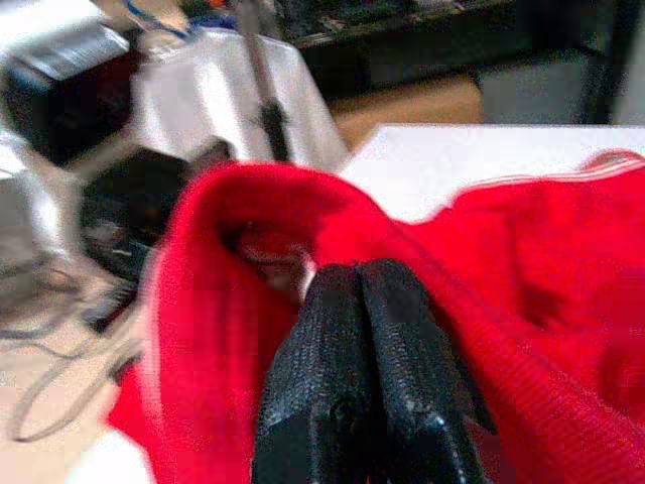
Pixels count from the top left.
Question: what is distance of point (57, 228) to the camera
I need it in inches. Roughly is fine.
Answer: ~6 inches

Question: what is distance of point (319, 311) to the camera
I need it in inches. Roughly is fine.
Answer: ~3 inches

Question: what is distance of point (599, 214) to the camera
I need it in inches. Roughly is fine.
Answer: ~10 inches

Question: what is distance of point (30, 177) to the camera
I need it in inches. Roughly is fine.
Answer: ~6 inches

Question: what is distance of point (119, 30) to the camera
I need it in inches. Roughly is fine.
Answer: ~5 inches

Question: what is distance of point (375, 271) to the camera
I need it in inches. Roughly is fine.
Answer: ~3 inches

